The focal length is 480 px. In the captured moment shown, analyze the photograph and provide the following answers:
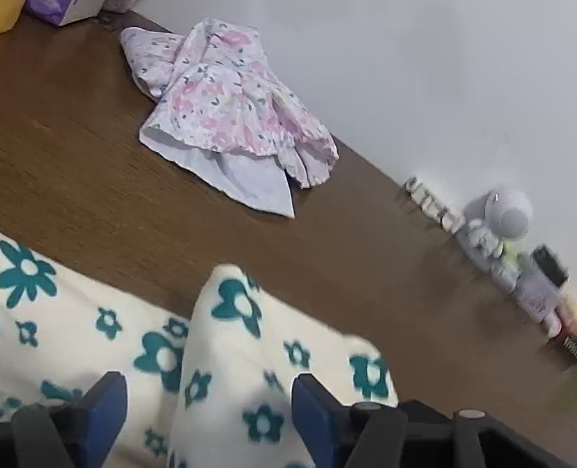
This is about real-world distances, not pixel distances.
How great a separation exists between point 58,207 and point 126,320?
86 millimetres

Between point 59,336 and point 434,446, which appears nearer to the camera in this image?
point 434,446

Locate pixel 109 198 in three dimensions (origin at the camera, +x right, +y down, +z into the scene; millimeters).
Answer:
(-107, -22, 273)

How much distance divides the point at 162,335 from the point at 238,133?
0.730 feet

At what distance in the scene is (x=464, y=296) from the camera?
1.871 ft

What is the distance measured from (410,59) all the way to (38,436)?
0.69m

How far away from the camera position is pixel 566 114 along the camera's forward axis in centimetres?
67.9

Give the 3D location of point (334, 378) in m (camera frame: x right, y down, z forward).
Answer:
(0.022, 0.065, 0.209)

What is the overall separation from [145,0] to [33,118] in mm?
425

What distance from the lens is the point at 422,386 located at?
351 mm

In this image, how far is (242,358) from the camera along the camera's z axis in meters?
0.17

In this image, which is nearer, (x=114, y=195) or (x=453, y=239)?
(x=114, y=195)

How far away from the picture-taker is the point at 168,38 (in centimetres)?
44.8

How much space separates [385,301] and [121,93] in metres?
0.29

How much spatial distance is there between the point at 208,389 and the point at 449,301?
1.386ft

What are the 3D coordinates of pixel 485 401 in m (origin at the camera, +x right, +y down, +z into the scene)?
(0.195, 0.154, 0.412)

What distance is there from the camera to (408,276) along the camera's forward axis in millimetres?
491

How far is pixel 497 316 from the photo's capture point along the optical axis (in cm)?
62.1

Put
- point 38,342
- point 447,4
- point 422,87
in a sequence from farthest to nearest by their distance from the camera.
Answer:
point 422,87 → point 447,4 → point 38,342

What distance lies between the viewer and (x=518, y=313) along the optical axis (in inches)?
28.28

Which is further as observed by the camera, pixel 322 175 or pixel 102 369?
pixel 322 175

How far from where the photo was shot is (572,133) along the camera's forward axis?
695mm

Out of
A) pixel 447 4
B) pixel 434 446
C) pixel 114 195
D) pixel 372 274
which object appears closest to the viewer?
pixel 434 446
